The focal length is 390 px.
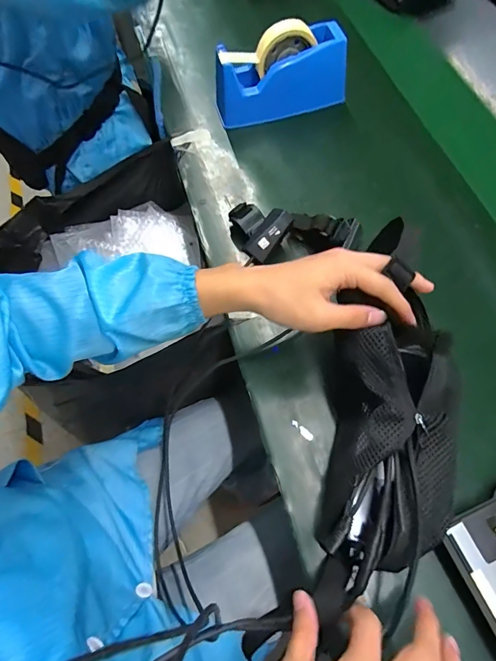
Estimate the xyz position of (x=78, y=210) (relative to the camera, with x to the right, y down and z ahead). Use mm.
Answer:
(-309, -219, 717)

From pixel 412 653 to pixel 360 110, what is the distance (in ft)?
2.260

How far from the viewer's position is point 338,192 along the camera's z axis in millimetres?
580

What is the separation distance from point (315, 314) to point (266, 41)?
0.451 meters

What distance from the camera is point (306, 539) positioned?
383 mm

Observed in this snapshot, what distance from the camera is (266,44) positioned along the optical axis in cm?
56.0

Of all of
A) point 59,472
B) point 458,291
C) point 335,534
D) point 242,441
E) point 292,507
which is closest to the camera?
point 335,534

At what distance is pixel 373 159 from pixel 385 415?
0.433 meters

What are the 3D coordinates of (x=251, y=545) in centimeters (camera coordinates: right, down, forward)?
(0.6, 30.1, 55.1)

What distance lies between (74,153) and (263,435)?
649 mm

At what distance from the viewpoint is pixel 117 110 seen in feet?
2.507

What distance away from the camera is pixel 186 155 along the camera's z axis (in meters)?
0.609

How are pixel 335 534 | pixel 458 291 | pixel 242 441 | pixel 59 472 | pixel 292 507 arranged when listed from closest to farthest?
pixel 335 534
pixel 292 507
pixel 458 291
pixel 59 472
pixel 242 441

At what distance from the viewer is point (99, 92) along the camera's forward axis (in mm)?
712

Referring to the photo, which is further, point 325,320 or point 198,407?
point 198,407

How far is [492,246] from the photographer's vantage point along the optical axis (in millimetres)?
520

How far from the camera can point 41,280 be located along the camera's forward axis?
1.143 feet

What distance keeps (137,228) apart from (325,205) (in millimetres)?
309

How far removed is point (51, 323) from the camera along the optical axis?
341 mm

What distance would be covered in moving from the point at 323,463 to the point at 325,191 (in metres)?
0.387

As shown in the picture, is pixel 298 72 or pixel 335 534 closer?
pixel 335 534

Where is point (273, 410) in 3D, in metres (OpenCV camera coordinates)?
(0.028, 0.090, 0.441)

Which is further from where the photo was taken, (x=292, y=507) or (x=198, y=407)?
(x=198, y=407)
